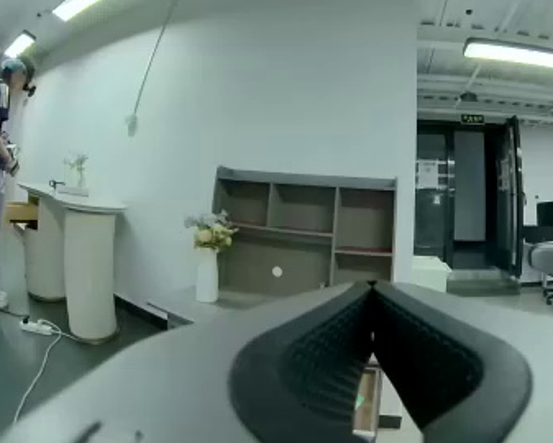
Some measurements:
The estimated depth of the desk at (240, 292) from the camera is 1337 millimeters.
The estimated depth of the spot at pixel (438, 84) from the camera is 2144 millimeters.
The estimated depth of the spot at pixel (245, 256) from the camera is 1392 millimeters.
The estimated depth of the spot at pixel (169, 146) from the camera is 1618 millimeters.
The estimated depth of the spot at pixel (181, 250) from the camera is 1567 millimeters.
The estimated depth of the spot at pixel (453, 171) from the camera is 2994 millimeters.
